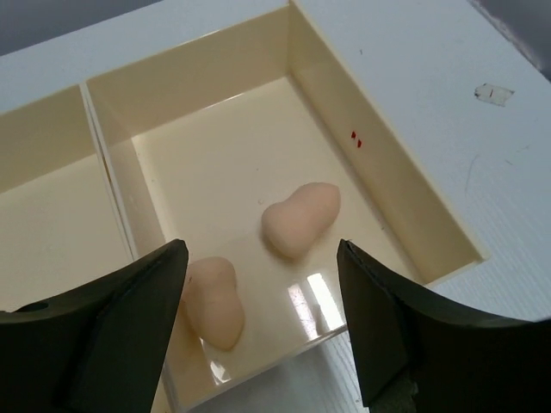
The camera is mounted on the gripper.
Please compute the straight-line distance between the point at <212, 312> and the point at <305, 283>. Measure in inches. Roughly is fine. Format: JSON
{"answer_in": 3}
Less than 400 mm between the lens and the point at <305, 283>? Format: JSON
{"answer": true}
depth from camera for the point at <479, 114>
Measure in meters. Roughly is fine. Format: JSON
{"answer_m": 0.28}
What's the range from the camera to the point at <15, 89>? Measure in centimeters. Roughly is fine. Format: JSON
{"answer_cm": 34}
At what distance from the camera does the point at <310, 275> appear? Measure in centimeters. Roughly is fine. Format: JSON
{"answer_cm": 24}
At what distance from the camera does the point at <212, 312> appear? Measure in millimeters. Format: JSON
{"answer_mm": 207}
